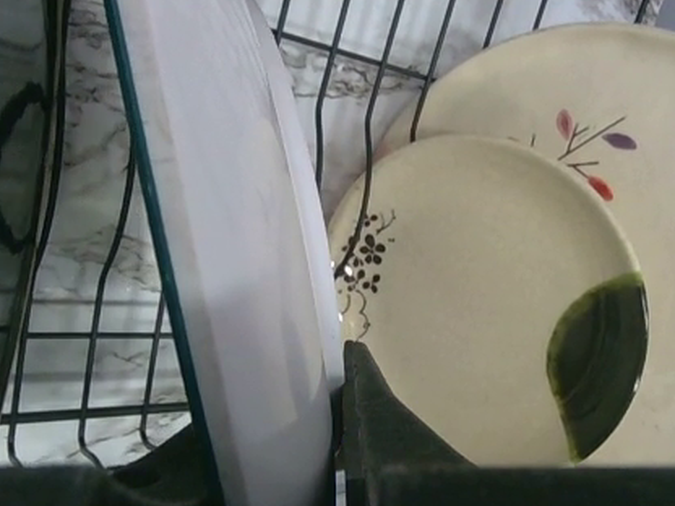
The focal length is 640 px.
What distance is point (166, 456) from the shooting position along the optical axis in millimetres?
82

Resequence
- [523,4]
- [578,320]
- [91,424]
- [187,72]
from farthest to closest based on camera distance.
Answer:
[523,4] > [91,424] > [578,320] > [187,72]

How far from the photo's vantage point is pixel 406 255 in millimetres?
298

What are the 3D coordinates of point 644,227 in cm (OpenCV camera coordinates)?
(12.5, -1.0, 25.7)

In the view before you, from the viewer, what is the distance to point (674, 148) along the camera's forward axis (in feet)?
0.819

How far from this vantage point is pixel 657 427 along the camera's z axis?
25.7 centimetres

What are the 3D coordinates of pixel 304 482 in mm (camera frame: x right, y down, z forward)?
(-5, 31, 86)

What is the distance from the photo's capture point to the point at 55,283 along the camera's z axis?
264mm

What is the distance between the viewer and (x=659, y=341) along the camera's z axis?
0.838 ft

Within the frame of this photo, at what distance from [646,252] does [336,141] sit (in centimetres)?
14.5

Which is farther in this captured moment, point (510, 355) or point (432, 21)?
point (432, 21)

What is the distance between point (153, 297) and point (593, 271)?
18.8 centimetres

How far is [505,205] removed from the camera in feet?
0.866

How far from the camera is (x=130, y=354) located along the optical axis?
29.2 centimetres

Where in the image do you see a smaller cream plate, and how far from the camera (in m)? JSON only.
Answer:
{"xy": [487, 284], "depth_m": 0.276}

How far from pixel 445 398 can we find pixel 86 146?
188 mm

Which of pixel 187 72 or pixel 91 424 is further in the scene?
pixel 91 424

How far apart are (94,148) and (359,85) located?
12.2cm
